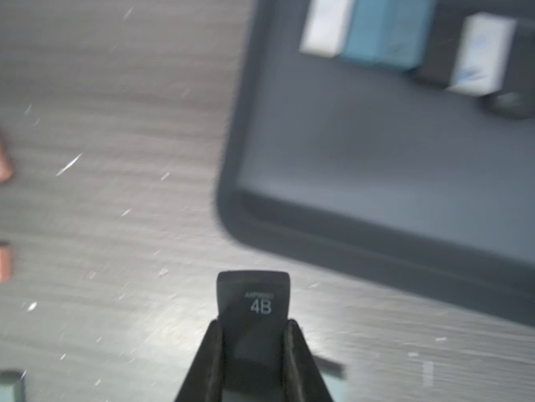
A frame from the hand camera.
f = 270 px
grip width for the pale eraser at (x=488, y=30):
3.0 cm
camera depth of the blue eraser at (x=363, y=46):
17.9 cm
